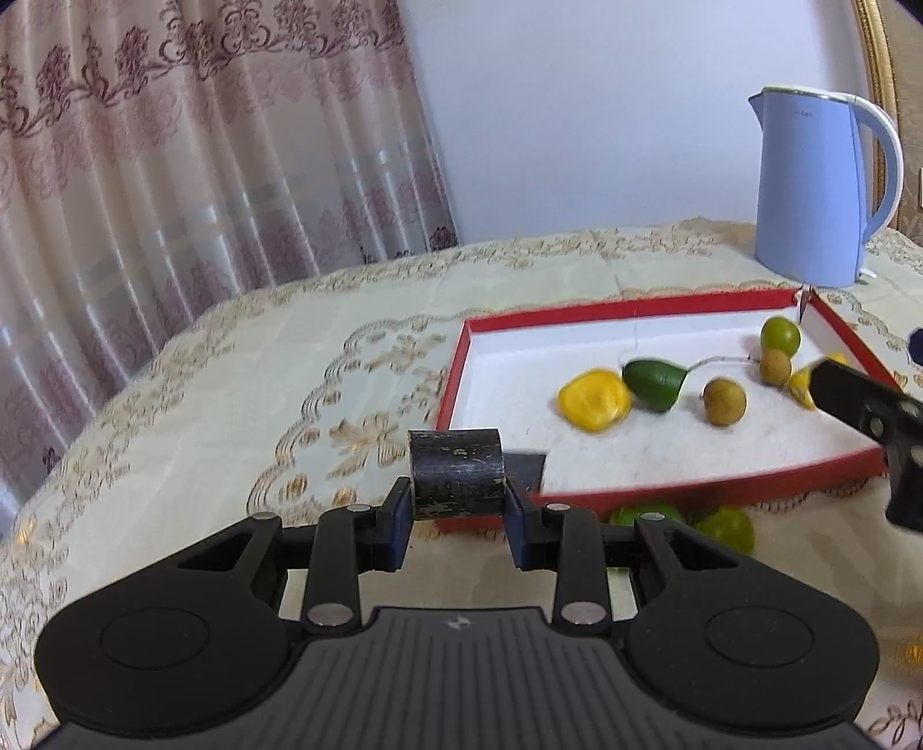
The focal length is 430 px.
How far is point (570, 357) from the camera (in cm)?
33.9
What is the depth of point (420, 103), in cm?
114.4
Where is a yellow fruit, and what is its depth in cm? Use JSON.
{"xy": [594, 399], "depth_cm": 25.9}
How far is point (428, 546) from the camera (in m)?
0.22
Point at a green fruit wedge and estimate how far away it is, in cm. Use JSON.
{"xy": [655, 381], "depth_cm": 25.0}
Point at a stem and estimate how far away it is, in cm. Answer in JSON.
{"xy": [709, 360], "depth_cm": 29.5}
